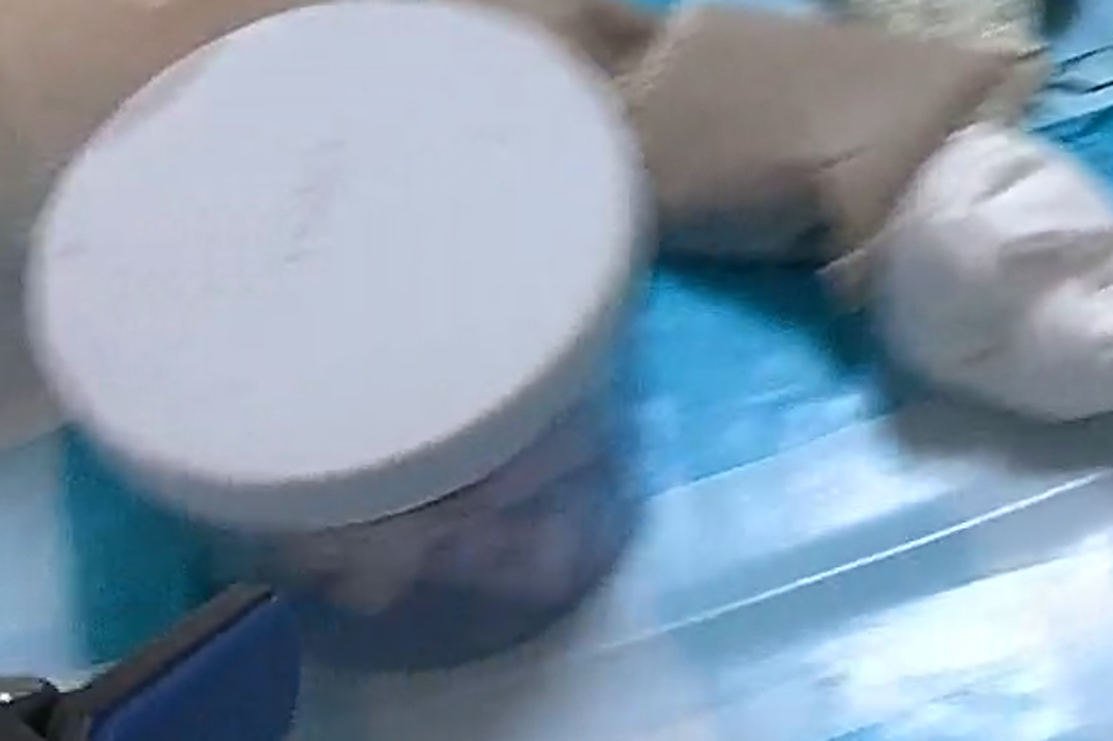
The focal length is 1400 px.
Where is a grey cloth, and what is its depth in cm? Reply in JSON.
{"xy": [785, 137], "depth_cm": 27.4}
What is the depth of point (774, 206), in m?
0.272
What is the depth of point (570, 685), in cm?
23.5
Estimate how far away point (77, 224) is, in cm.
21.0
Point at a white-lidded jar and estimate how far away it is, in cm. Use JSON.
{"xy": [338, 279], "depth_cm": 20.2}
